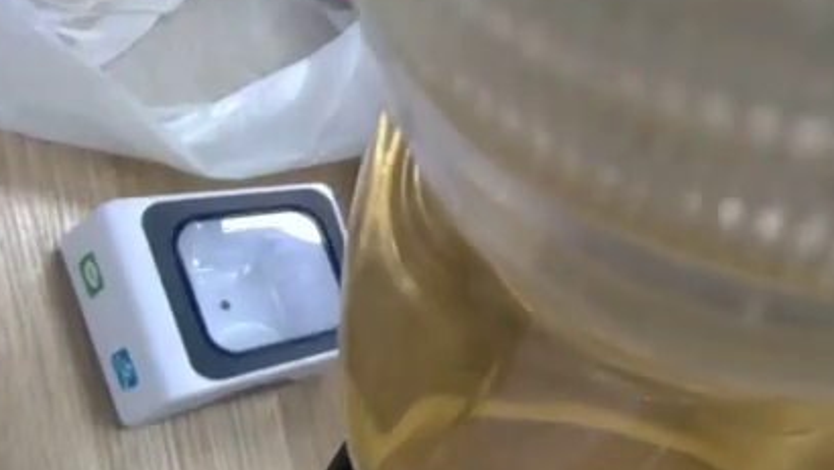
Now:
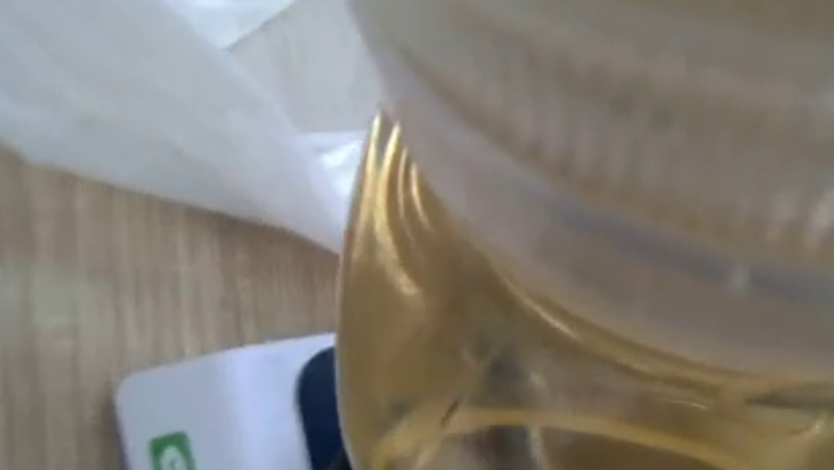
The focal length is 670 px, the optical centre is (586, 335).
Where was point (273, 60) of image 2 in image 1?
[139, 64]
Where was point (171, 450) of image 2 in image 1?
[86, 260]
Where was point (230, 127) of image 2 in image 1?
[95, 95]
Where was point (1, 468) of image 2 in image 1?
[3, 277]
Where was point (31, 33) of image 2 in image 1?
out of view
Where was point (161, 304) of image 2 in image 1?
[82, 202]
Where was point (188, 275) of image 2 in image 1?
[97, 187]
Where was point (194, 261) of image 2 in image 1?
[100, 180]
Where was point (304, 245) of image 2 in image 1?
[171, 171]
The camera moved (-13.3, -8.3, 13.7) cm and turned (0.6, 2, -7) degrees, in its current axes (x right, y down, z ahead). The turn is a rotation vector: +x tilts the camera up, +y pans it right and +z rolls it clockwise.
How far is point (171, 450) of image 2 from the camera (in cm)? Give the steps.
Match in image 1: (86, 260)
Lens distortion: small
Corrected for the turn = (86, 260) rotated by (-0.6, -2, 7) degrees = (62, 202)
Shift in y = 202 - 450 = -248 px
Pixels from centre = 202 - 335 = -133 px
Depth = (focal length * move down - pixels from centre * move ahead) / shift = (670 * (-8.3) - (-133) * 13.7) / (-248) = (-5561 - (-1822.1)) / (-248) = -3738.9 / (-248) = 15.1 cm
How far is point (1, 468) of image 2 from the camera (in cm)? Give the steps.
Match in image 1: (3, 277)
Lens distortion: small
Corrected for the turn = (3, 277) rotated by (-0.6, -2, 7) degrees = (-27, 208)
Shift in y = 208 - 468 = -260 px
Pixels from centre = 208 - 335 = -127 px
Depth = (focal length * move down - pixels from centre * move ahead) / shift = (670 * (-8.3) - (-127) * 13.7) / (-260) = (-5561 - (-1739.9)) / (-260) = -3821.1 / (-260) = 14.7 cm
